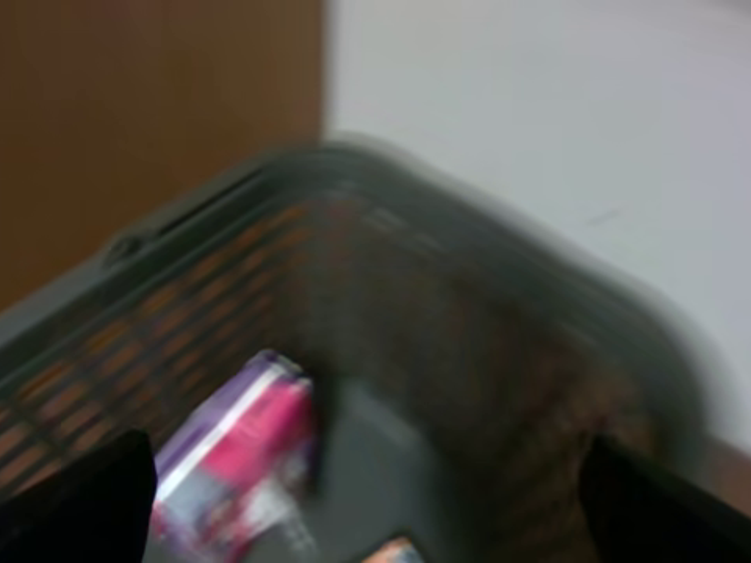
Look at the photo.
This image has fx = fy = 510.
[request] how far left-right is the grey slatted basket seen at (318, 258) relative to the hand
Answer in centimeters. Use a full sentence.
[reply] Taken left-right from the claw, the grey slatted basket seen at (318, 258) is located 3.6 cm left.
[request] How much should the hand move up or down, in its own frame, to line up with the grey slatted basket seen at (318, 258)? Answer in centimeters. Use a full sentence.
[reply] For the arm to point straight at the grey slatted basket seen at (318, 258), its up/down shift in the gripper frame is 8.6 cm down.
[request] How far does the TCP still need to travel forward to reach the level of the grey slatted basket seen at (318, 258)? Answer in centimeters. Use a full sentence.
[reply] Depth-wise, along the approach, the grey slatted basket seen at (318, 258) lies in front of the fingers by 29.4 cm.
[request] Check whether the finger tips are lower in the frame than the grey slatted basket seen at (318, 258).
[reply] Yes.
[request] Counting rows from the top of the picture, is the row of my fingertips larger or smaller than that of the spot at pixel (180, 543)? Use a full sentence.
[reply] The row number is smaller for the fingertips.
